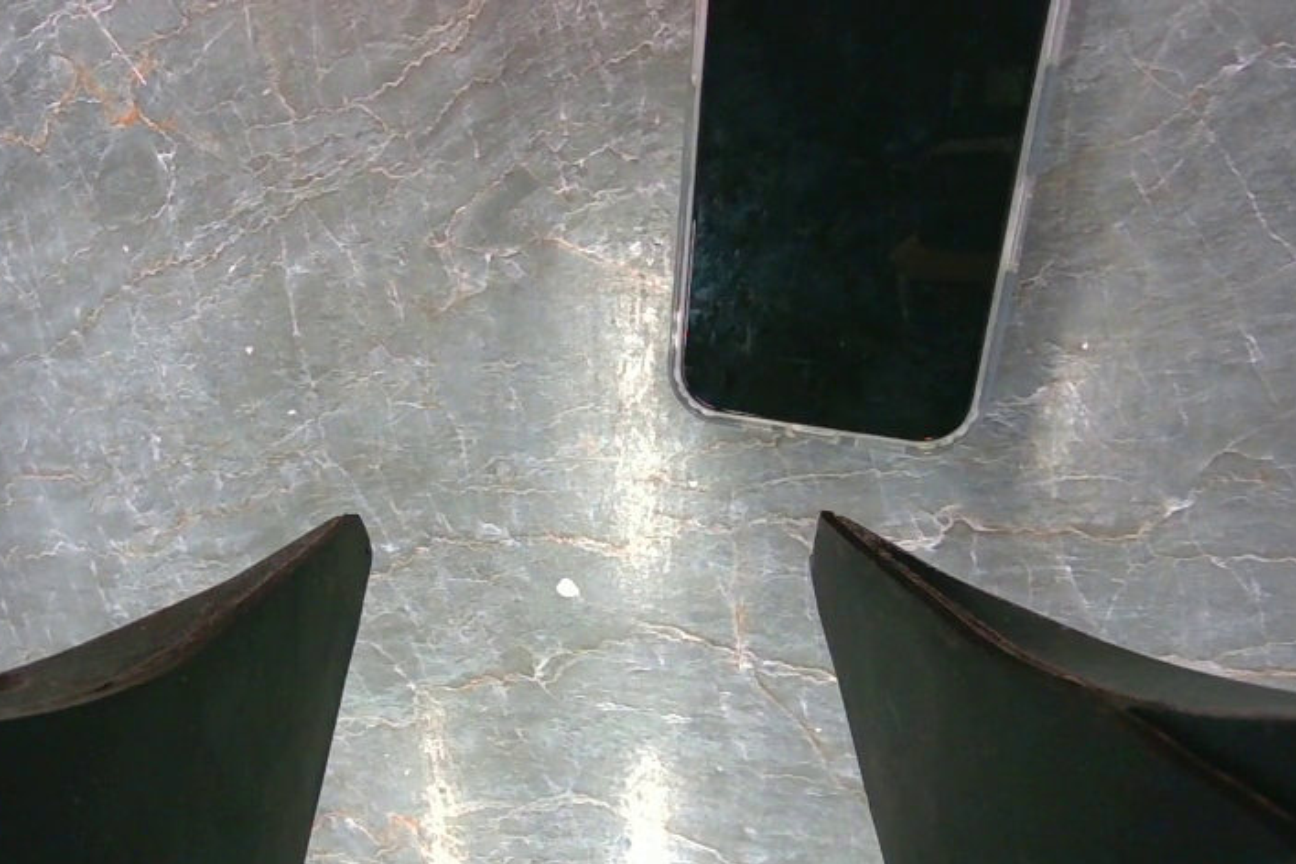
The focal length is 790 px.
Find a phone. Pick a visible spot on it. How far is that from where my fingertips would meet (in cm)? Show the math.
Where the fingertips would meet: pixel (588, 534), depth ≈ 14.9 cm
Phone: pixel (868, 99), depth ≈ 17.0 cm
Forward = object depth − fingertip depth = 17.0 − 14.9 = 2.1 cm
Right of the fingertips ≈ 6.1 cm
Down from the fingertips ≈ -9.2 cm
Distance = √(forward² + right² + down²) = √(2.1² + 6.1² + (-9.2)²) = 11.2 cm
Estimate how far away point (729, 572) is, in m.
0.221
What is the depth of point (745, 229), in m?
0.187
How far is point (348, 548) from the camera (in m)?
0.137
